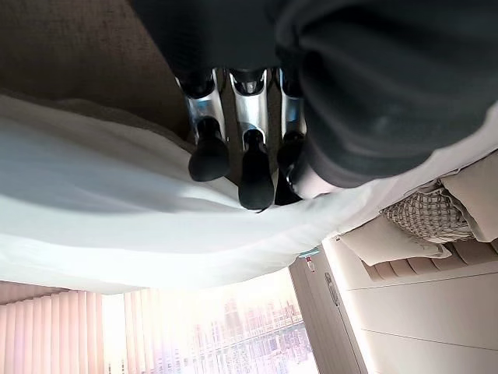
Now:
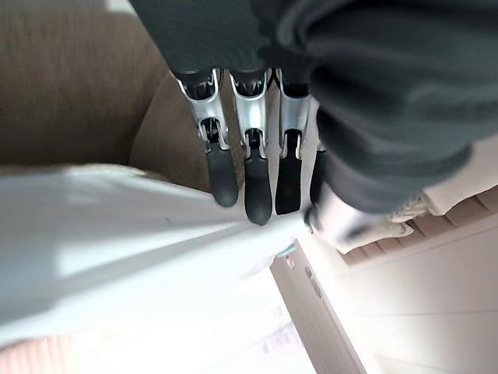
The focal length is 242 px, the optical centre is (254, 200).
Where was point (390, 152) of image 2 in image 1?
on the gripper
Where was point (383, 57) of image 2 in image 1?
on the gripper
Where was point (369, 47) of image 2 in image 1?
on the gripper
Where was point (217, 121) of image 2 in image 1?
on the gripper
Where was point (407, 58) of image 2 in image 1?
on the gripper
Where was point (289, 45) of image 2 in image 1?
on the gripper
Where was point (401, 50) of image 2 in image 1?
on the gripper
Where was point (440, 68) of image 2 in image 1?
on the gripper
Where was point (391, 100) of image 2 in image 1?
on the gripper
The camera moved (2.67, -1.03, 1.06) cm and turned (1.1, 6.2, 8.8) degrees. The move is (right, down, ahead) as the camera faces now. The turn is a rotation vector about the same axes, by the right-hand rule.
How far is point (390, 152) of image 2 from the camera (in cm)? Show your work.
Match in image 1: it moves with the camera, so can't triangulate
Estimated depth ≈ 8.7 cm
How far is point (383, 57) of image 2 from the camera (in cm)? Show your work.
Match in image 1: it moves with the camera, so can't triangulate
Estimated depth ≈ 6.3 cm
